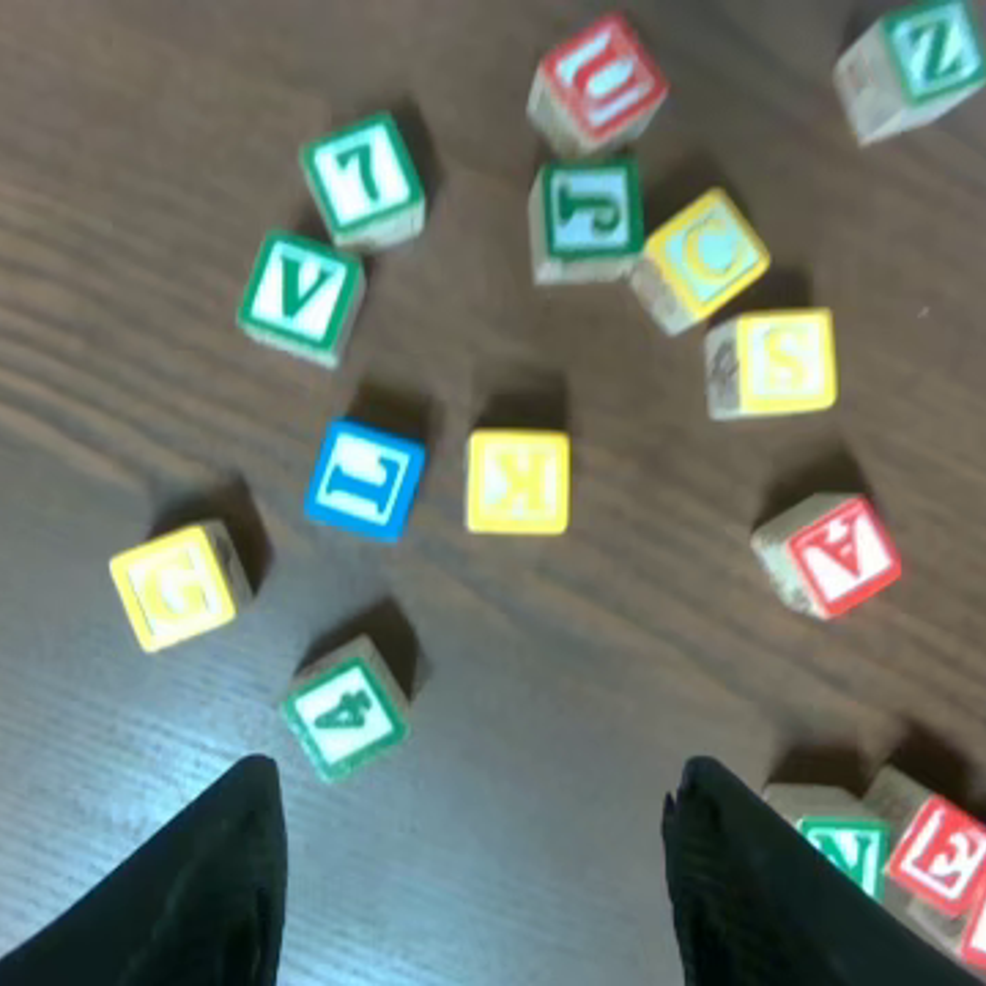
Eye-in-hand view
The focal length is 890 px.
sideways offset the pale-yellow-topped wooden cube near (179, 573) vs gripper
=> Around 0.086m left.
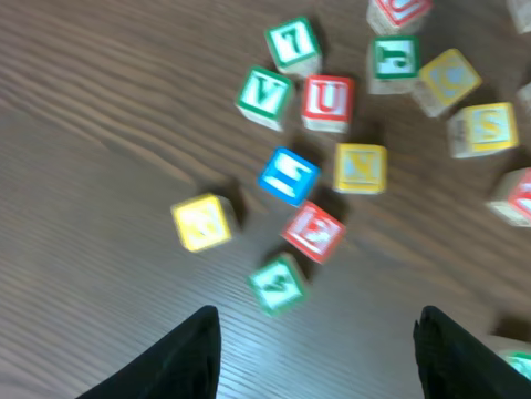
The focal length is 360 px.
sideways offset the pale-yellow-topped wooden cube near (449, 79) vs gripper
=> Around 0.089m right.
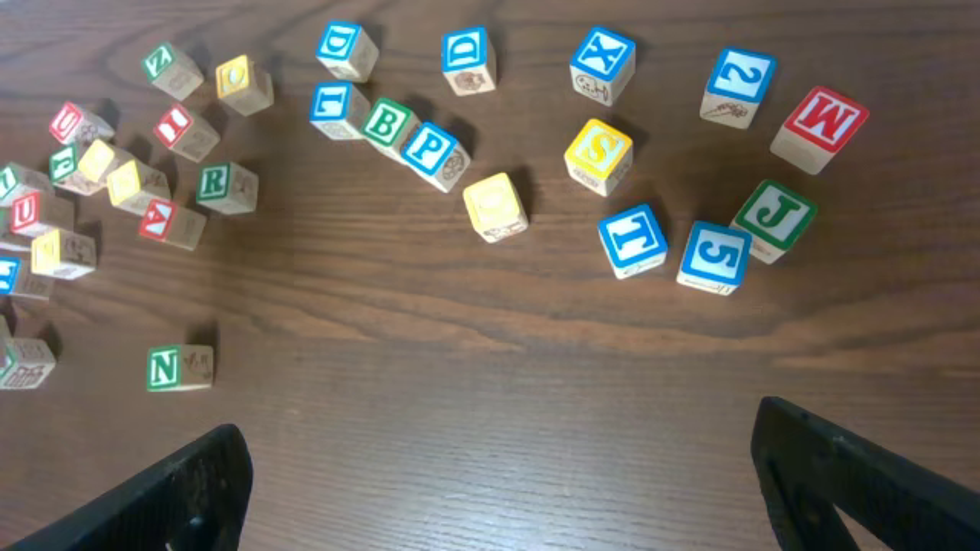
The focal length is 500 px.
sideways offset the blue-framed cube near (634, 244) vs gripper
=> Around 0.081m right.
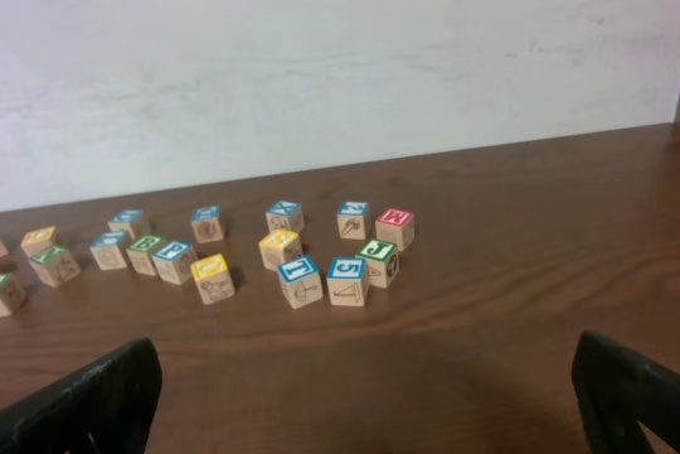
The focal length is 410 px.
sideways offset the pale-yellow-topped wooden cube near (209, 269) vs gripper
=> Around 0.137m left.
